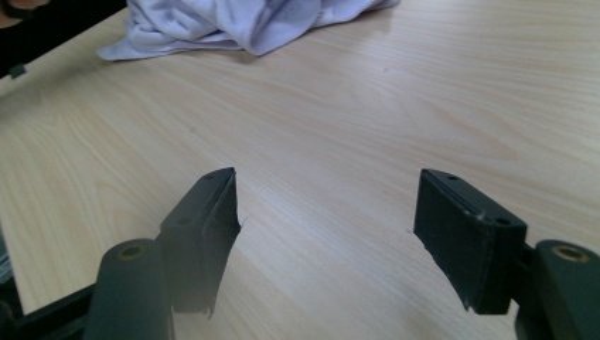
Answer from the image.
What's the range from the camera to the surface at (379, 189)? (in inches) Maybe 6.9 inches.
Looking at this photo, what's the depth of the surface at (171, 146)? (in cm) It's roughly 25.0 centimeters from the lens.
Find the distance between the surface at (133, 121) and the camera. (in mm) Roughly 290 millimeters.
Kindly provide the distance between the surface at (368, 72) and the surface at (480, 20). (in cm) Looks like 10.5 centimeters.
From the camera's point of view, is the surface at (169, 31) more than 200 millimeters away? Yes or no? Yes
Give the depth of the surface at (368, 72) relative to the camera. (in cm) The camera is 24.4 centimeters from the surface at (368, 72).
